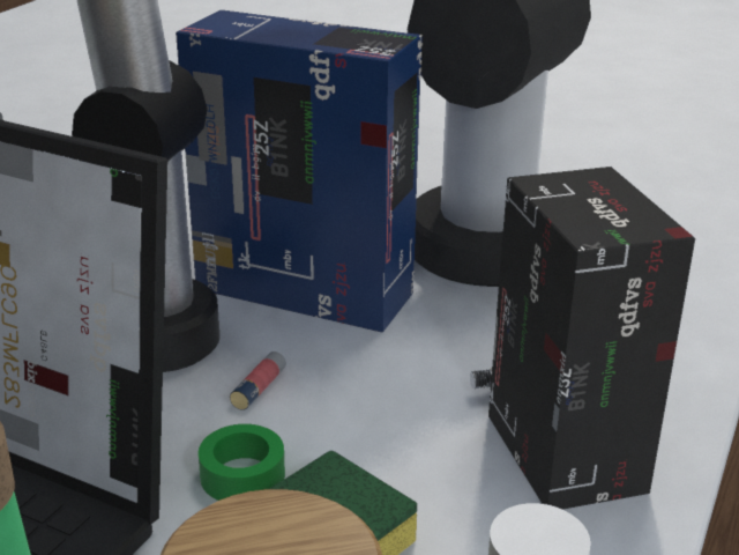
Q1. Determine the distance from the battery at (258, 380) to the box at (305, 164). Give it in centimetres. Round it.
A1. 15

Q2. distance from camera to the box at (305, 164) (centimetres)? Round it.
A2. 72

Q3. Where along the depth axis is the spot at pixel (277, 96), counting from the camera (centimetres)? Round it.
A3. 70

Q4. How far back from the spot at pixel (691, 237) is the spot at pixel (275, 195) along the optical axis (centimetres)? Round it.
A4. 21

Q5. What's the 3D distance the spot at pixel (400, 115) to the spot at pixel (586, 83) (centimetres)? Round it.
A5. 58

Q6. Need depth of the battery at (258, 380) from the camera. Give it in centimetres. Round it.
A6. 68

